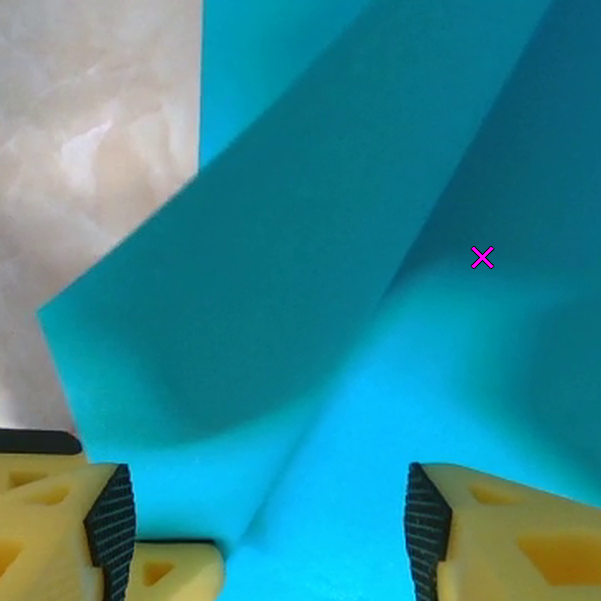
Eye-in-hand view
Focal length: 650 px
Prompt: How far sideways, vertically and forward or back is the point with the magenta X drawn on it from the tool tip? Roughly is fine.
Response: right: 33 mm; up: 27 mm; forward: 22 mm

